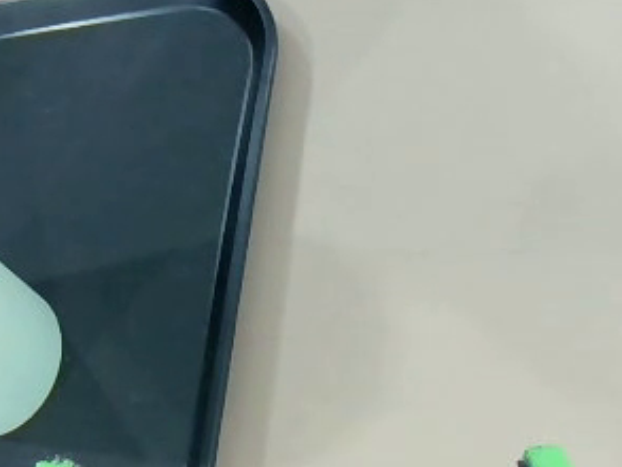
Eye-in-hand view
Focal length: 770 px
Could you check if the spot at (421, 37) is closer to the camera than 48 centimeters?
yes
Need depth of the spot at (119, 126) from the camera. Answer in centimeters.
33.7
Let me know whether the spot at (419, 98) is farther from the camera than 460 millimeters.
no
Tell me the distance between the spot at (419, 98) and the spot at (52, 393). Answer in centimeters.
18.9
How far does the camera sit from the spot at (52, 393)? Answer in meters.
0.287
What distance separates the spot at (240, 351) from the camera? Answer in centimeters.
27.9
